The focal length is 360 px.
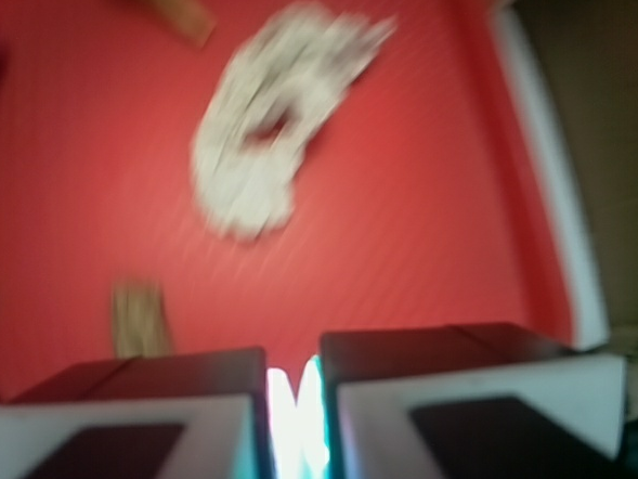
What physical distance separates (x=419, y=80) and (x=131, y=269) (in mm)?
185

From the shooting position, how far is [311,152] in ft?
0.62

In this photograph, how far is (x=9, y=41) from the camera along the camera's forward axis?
160 millimetres

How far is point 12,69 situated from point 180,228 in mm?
119

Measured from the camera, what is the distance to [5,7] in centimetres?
16.2

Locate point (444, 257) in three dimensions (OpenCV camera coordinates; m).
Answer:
(0.068, 0.010, 0.195)

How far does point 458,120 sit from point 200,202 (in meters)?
0.15

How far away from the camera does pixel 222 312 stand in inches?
6.52

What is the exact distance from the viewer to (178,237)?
6.54 inches

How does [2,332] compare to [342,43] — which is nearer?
[2,332]

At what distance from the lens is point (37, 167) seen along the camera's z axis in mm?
156

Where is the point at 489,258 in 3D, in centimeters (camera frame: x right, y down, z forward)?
(9.5, 1.0, 20.1)

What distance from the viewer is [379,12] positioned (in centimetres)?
21.0

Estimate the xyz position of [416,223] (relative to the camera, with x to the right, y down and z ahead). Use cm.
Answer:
(5.2, -0.8, 19.4)

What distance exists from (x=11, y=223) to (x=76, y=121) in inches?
2.24

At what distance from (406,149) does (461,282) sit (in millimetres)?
79

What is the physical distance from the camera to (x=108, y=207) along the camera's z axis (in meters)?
0.16

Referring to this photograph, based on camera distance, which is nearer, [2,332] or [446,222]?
[2,332]

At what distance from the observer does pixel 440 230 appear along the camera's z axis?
0.20 m

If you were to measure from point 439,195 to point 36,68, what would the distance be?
0.22 meters
